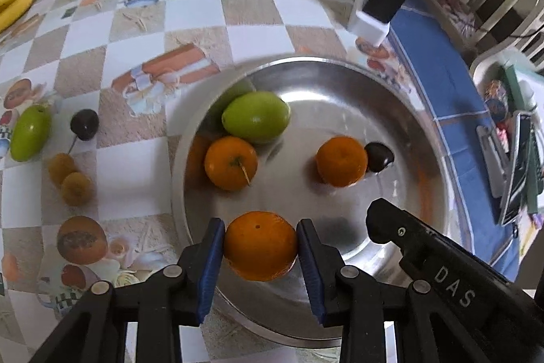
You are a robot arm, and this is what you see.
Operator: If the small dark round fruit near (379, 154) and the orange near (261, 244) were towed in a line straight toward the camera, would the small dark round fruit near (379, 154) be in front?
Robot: no
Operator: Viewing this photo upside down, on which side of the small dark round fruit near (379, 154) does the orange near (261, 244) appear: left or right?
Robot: right
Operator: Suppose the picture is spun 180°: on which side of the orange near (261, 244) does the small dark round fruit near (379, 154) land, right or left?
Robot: left
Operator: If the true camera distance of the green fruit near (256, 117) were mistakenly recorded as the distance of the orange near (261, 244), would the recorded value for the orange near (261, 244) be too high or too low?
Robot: too high
